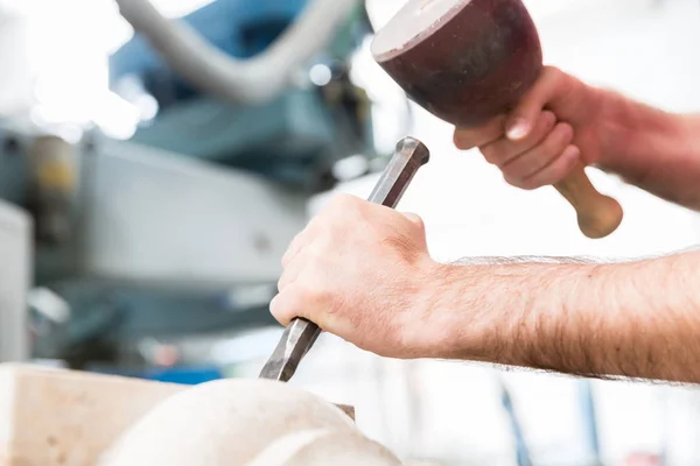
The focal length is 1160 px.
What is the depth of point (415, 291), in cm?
70.5
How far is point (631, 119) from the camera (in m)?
0.99
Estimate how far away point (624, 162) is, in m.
0.99
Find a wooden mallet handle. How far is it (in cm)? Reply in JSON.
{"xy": [590, 205], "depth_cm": 93.3}
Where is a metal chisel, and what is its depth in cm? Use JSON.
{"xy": [379, 196], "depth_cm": 77.7}
